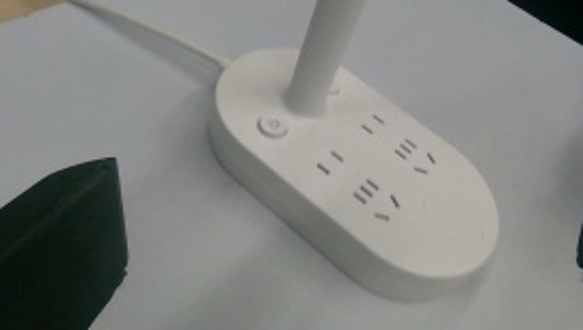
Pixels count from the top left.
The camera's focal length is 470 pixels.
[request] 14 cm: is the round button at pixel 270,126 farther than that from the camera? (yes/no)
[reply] yes
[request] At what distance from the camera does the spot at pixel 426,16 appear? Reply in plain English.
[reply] Approximately 42.6 cm.
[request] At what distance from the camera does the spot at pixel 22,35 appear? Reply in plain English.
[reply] 29.2 cm from the camera.
